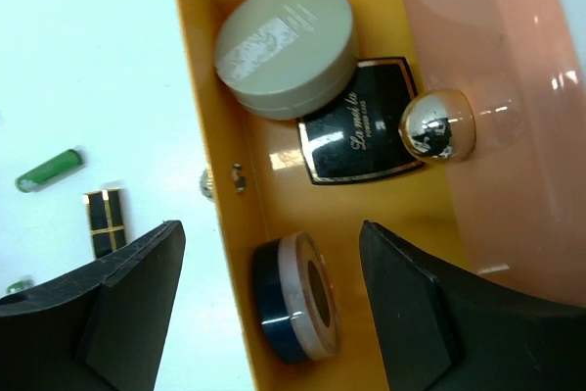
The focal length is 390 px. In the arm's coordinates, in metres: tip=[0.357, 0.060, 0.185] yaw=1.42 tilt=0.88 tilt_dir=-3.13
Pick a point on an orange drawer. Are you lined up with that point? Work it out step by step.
Orange drawer: at (235, 266)
Going straight down, the gripper lands at: (299, 211)
Error right in the picture ≈ -0.021 m
Error up in the picture ≈ -0.019 m
Picture right, in the arm's axes = (cos(yaw), sin(yaw)) = (cos(1.42), sin(1.42)) = (0.150, 0.989)
Picture up, in the arm's axes = (-sin(yaw), cos(yaw)) = (-0.989, 0.150)
Move = error right × picture right + error up × picture up = -0.021 × (0.150, 0.989) + (-0.019) × (-0.989, 0.150) = (0.016, -0.024) m
New position = tip + move = (0.357, 0.060) + (0.016, -0.024) = (0.373, 0.036) m
Length of the move = √(0.016² + (-0.024)²) = 0.029 m
Lined up (within 0.02 m)? 0.029 ≥ 0.02, so no
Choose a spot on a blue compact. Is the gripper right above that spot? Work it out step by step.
Blue compact: at (294, 309)
Going straight down, the gripper lands at: (299, 211)
Error right in the picture ≈ 0.006 m
Error up in the picture ≈ -0.039 m
Picture right, in the arm's axes = (cos(yaw), sin(yaw)) = (cos(1.42), sin(1.42)) = (0.150, 0.989)
Picture up, in the arm's axes = (-sin(yaw), cos(yaw)) = (-0.989, 0.150)
Move = error right × picture right + error up × picture up = 0.006 × (0.150, 0.989) + (-0.039) × (-0.989, 0.150) = (0.039, 0.000) m
New position = tip + move = (0.357, 0.060) + (0.039, 0.000) = (0.396, 0.060) m
Length of the move = √(0.039² + 0.000²) = 0.039 m
Lined up (within 0.02 m)? 0.039 ≥ 0.02, so no
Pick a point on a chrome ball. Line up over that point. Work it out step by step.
Chrome ball: at (436, 126)
Going straight down, the gripper lands at: (299, 211)
Error right in the picture ≈ 0.060 m
Error up in the picture ≈ 0.036 m
Picture right, in the arm's axes = (cos(yaw), sin(yaw)) = (cos(1.42), sin(1.42)) = (0.150, 0.989)
Picture up, in the arm's axes = (-sin(yaw), cos(yaw)) = (-0.989, 0.150)
Move = error right × picture right + error up × picture up = 0.060 × (0.150, 0.989) + 0.036 × (-0.989, 0.150) = (-0.027, 0.065) m
New position = tip + move = (0.357, 0.060) + (-0.027, 0.065) = (0.330, 0.125) m
Length of the move = √((-0.027)² + 0.065²) = 0.070 m
Lined up before moving (within 0.02 m)? 0.070 ≥ 0.02, so no
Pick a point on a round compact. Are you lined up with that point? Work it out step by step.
Round compact: at (285, 48)
Going straight down, the gripper lands at: (299, 211)
Error right in the picture ≈ -0.001 m
Error up in the picture ≈ 0.084 m
Picture right, in the arm's axes = (cos(yaw), sin(yaw)) = (cos(1.42), sin(1.42)) = (0.150, 0.989)
Picture up, in the arm's axes = (-sin(yaw), cos(yaw)) = (-0.989, 0.150)
Move = error right × picture right + error up × picture up = -0.001 × (0.150, 0.989) + 0.084 × (-0.989, 0.150) = (-0.083, 0.012) m
New position = tip + move = (0.357, 0.060) + (-0.083, 0.012) = (0.274, 0.072) m
Length of the move = √((-0.083)² + 0.012²) = 0.084 m
Lined up (within 0.02 m)? 0.084 ≥ 0.02, so no
